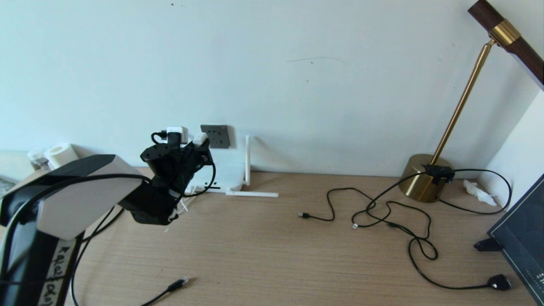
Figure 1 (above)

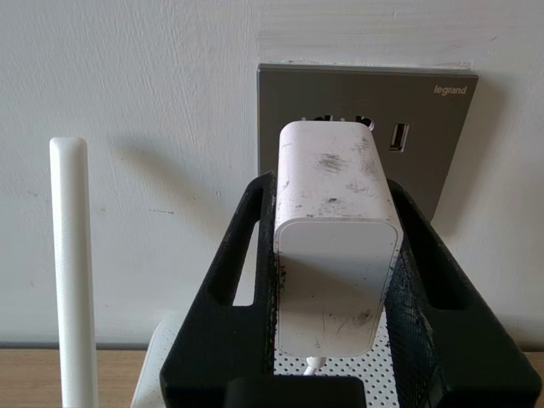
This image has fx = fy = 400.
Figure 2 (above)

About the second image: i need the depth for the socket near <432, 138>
165 millimeters
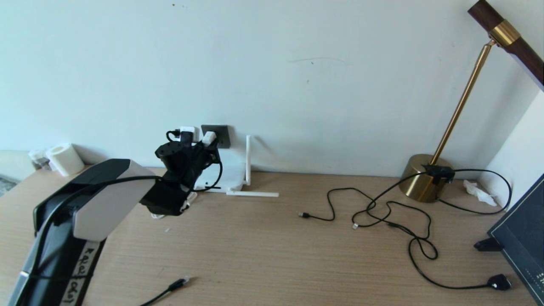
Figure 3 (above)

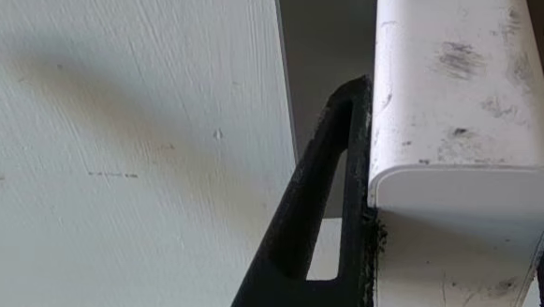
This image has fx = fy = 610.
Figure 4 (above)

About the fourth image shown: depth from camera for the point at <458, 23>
105 millimeters
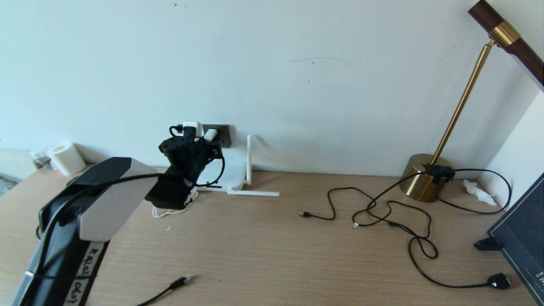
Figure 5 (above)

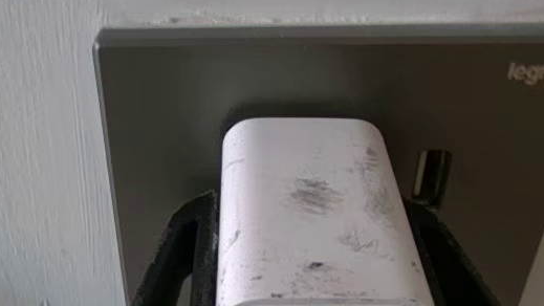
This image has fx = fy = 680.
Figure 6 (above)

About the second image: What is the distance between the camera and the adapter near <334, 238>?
95 millimeters
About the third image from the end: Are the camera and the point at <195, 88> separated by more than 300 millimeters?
no
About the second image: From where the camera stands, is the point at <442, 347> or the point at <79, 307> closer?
the point at <442, 347>
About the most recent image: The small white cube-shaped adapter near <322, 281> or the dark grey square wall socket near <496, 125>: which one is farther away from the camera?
the dark grey square wall socket
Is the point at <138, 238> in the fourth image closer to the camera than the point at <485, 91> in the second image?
no
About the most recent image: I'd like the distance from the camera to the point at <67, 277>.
143 millimeters
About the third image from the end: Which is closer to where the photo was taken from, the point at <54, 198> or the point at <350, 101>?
the point at <350, 101>
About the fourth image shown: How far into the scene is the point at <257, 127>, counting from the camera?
155 millimeters
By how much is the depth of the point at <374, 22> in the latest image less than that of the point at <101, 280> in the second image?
113 millimeters
